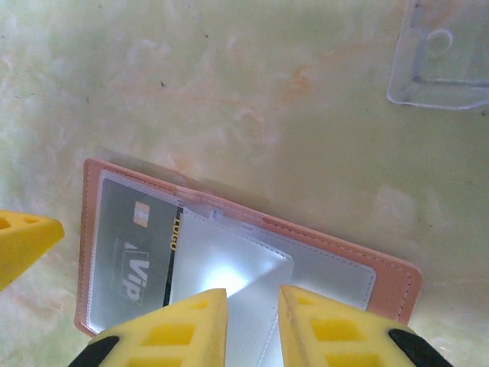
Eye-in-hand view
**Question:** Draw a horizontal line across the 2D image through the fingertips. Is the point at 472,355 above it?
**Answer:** Nope.

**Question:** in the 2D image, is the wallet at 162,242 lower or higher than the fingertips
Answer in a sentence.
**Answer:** The wallet at 162,242 is higher in the 2D image.

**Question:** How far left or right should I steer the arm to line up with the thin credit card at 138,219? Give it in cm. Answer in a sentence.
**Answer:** To be in line with the thin credit card at 138,219, the fingertips should slide 5.7 cm left.

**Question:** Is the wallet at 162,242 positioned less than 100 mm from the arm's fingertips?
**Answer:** yep

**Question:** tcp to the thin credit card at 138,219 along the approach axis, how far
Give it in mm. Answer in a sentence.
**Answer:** Along the tool axis, the thin credit card at 138,219 sits beyond the tool tip by 61 mm.

